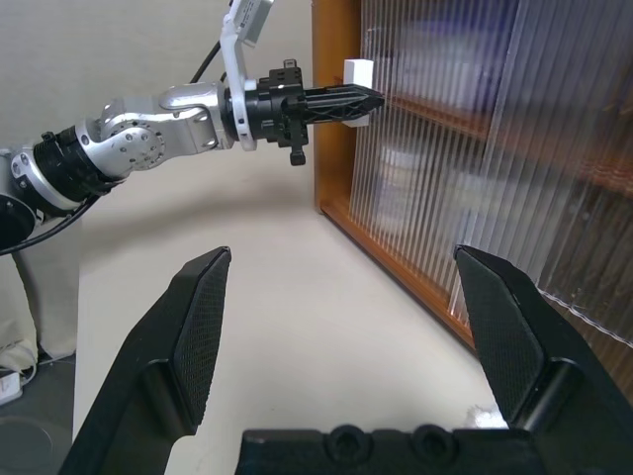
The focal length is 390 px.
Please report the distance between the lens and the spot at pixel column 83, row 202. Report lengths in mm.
345 millimetres
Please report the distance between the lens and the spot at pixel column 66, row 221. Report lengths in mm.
342 millimetres
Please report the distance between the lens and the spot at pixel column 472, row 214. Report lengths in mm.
270 millimetres
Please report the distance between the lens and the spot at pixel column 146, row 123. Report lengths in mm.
309 millimetres
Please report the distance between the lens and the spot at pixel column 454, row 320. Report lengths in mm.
297 millimetres
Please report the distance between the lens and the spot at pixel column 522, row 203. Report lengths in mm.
226 millimetres
